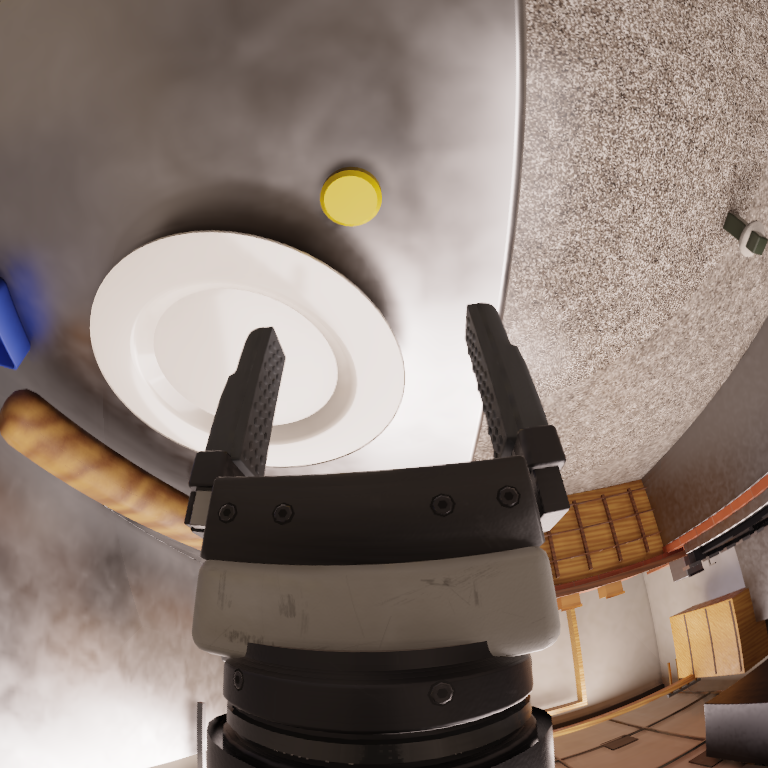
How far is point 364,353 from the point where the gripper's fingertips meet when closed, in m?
0.135

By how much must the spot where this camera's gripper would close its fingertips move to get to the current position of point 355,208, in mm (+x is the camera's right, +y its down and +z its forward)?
(-12, -82, 60)

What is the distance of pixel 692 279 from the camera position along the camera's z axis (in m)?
1.215

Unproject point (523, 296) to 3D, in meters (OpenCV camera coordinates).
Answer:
(0.564, -0.354, 1.343)

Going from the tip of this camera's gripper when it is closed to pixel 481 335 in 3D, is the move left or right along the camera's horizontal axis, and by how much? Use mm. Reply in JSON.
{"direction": "right", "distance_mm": 35}

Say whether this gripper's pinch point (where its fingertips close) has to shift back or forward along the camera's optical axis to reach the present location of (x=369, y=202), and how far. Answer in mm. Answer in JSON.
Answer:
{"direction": "forward", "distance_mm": 58}

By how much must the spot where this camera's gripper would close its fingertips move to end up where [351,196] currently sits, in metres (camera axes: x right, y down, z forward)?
(-0.014, -0.087, 0.054)

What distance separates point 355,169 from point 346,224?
0.112 feet

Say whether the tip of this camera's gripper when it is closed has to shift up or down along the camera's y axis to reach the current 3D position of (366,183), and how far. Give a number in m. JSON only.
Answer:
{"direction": "up", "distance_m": 0.092}

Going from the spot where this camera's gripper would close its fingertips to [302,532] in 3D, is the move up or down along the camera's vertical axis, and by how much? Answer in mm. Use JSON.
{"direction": "down", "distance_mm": 48}

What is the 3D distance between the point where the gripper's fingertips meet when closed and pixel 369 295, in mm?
129

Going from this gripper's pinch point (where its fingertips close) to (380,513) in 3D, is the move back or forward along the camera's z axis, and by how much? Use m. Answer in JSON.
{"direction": "back", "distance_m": 0.064}

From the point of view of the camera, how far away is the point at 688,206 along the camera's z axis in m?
0.952

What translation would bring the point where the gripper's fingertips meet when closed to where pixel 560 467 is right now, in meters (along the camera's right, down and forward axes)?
(0.048, 0.040, -0.050)

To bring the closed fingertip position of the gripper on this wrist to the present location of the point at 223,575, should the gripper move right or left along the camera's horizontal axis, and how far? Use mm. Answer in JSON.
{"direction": "left", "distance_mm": 26}

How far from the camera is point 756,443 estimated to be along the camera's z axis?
1.477 m

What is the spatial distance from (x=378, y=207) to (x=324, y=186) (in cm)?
3.4

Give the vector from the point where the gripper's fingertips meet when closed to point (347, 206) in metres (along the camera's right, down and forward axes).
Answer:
(-0.016, -0.083, 0.059)

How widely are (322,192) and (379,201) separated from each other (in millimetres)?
33

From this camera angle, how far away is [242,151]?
0.541ft
